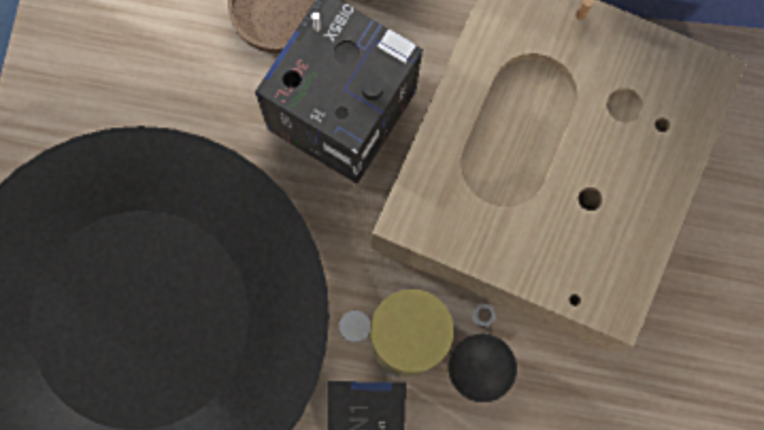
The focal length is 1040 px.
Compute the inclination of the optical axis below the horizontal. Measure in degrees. 79
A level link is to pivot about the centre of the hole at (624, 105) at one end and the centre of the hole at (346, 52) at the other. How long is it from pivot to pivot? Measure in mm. 160
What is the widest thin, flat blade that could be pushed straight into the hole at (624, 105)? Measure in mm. 21
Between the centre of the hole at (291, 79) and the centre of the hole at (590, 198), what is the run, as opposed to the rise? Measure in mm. 178
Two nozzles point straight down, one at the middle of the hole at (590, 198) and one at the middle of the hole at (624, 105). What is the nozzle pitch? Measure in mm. 59
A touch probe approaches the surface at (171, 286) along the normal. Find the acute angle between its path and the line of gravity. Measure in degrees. 0
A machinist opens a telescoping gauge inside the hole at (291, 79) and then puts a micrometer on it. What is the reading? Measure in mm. 11
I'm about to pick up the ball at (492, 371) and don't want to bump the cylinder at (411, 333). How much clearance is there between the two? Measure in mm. 5
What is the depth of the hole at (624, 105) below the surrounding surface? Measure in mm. 7
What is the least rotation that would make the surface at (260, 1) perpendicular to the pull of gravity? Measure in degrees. 0
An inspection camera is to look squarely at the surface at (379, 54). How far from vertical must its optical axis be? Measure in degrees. 0
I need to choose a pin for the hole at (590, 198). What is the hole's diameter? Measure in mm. 14
